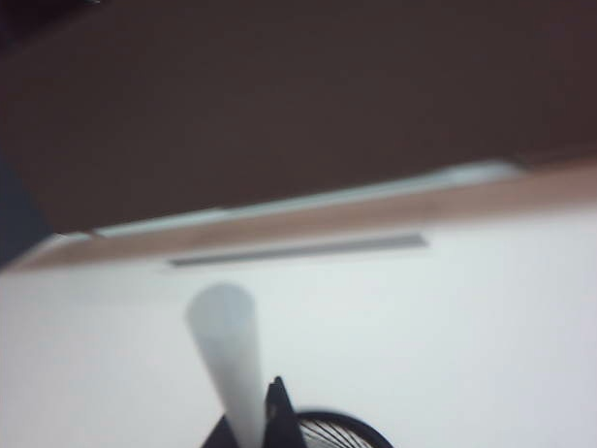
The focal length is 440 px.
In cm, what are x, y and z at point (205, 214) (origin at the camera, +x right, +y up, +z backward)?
(-15.7, 1.6, -75.0)

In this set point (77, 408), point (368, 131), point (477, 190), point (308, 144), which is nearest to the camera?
point (77, 408)

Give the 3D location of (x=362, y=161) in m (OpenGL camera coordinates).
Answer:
(0.086, 0.084, -0.587)

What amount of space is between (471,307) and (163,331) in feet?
1.031

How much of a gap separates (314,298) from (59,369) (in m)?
0.289

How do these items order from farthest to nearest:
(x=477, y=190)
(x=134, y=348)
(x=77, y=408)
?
(x=477, y=190)
(x=134, y=348)
(x=77, y=408)

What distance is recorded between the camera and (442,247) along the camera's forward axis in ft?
1.419

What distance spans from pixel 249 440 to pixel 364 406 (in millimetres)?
235

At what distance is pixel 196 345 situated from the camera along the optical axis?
427 mm

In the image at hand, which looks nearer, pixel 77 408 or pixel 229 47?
pixel 77 408

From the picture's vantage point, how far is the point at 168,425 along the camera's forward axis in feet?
1.134

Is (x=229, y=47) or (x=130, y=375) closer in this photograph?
(x=130, y=375)

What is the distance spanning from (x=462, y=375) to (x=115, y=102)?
62.0 cm

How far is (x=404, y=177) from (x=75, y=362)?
0.446m

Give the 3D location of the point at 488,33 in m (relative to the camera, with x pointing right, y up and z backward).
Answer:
(0.197, 0.197, -0.454)

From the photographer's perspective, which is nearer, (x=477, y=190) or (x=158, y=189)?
(x=477, y=190)

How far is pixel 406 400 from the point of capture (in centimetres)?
28.8

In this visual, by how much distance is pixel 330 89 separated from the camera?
21.54 inches

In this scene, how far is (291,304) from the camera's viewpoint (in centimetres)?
43.7

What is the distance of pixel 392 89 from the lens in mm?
520

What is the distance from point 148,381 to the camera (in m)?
0.406

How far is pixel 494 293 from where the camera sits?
0.350 meters

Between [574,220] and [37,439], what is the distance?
0.513m
